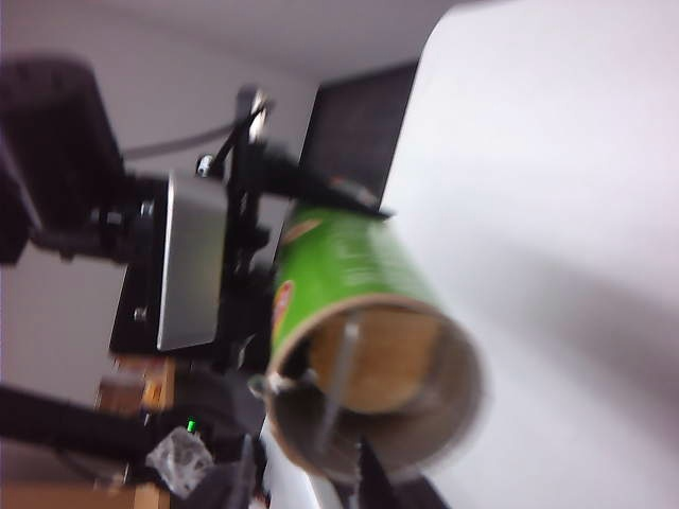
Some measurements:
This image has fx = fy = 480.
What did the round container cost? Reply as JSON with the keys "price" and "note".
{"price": null, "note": "The photo can't show what the container cost."}
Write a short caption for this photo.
Black robotic equipment sits beside a tilted, open cylindrical container in front of a plain white surface.
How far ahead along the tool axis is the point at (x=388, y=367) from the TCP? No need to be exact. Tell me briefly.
Looks like 0.06 m.
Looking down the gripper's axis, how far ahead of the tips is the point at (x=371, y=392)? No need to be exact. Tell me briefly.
The point at (x=371, y=392) is 0.06 m ahead.
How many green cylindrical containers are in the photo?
There is one green cylindrical container.
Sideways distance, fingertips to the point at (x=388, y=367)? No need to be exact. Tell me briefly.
Looks like 0.02 m right.
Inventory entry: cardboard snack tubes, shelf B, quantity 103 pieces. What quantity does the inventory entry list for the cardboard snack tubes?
The entry lists 103 pieces.
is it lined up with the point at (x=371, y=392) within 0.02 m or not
no
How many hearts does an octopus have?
An octopus has three hearts.
